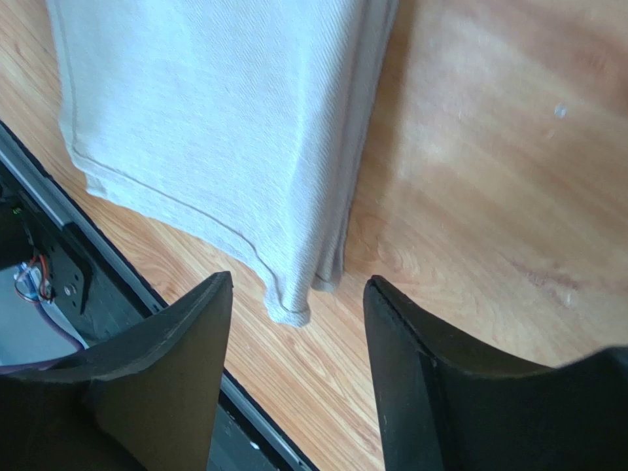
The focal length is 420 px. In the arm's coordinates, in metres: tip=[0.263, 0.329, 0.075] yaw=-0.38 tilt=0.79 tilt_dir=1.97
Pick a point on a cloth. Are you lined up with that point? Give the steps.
Cloth: pixel (219, 89)
Going straight down, the gripper lands at: (369, 235)
Error right in the image ~ -0.087 m
Error up in the image ~ 0.063 m
Image right, in the arm's axes = (cos(yaw), sin(yaw)) = (cos(-0.38), sin(-0.38)) = (0.929, -0.371)
Image up, in the arm's axes = (-sin(yaw), cos(yaw)) = (0.371, 0.929)
Move = error right * image right + error up * image up = -0.087 * (0.929, -0.371) + 0.063 * (0.371, 0.929) = (-0.057, 0.091) m
New position = tip + move = (0.263, 0.329) + (-0.057, 0.091) = (0.206, 0.420) m
Length of the move = sqrt((-0.057)**2 + 0.091**2) = 0.107 m
Lined up (within 0.02 m)? 0.107 >= 0.02, so no
